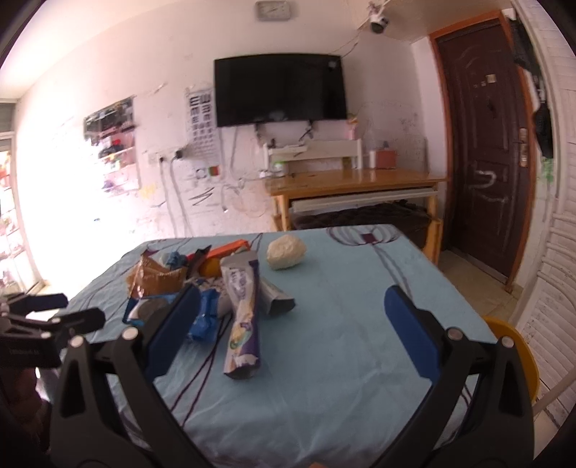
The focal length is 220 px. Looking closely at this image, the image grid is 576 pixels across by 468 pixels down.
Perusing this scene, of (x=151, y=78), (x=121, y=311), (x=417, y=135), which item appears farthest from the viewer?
(x=417, y=135)

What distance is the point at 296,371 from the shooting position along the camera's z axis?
14.7cm

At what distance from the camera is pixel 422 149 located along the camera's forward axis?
5.778ft

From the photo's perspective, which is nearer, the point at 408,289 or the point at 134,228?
the point at 408,289

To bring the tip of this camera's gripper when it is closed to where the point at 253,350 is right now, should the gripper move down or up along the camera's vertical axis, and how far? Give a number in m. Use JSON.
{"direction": "down", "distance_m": 0.051}

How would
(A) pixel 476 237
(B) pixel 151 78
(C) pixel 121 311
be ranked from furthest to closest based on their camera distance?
(A) pixel 476 237 → (B) pixel 151 78 → (C) pixel 121 311

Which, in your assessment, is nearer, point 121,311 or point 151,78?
point 121,311

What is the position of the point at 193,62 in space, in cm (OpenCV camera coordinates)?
(-76.1, -127.3, 122.8)

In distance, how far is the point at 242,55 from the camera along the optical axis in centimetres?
127.4

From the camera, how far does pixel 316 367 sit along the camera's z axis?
14.9 centimetres

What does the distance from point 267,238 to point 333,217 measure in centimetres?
98.6

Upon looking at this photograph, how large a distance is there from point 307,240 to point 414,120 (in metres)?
1.974

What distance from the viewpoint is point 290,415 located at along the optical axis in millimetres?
108

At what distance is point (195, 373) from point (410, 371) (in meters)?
0.174

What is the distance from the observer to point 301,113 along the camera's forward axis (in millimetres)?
1453

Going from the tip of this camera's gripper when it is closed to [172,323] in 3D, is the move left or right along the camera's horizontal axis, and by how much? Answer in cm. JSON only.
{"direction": "left", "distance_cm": 4.8}

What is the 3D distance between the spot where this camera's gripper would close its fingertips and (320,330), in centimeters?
9.0

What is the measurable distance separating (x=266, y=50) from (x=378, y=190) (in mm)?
1346

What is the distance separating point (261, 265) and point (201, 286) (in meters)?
0.105

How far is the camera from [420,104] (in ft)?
5.317

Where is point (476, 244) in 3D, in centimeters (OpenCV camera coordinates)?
(155.3, 15.0, 138.4)

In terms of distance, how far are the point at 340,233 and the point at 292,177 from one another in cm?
101.4

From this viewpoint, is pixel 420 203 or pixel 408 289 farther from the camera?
pixel 420 203

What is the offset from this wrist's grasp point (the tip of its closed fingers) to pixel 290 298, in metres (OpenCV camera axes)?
(-0.002, 0.035, 0.083)

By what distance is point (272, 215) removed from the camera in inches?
64.33

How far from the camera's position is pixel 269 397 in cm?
12.4

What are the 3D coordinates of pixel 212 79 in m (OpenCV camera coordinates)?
(-0.591, -1.104, 1.305)
